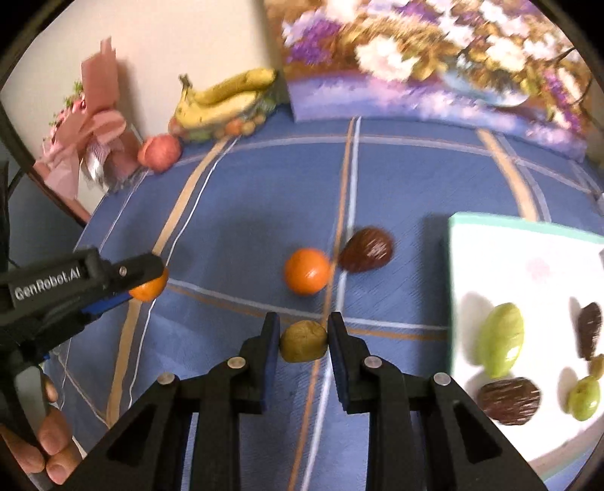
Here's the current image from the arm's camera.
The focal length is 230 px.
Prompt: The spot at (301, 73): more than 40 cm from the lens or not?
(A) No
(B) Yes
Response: (A) No

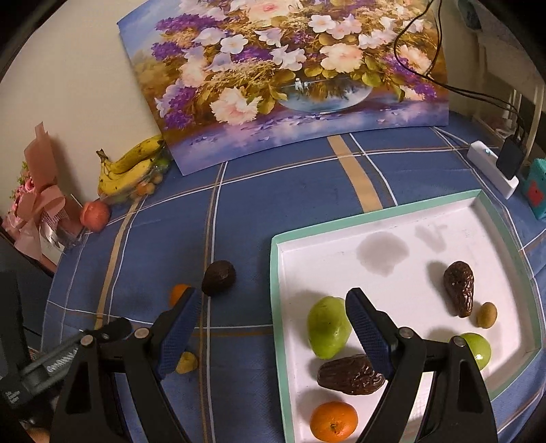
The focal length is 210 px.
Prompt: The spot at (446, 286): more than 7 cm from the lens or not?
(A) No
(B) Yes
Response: (B) Yes

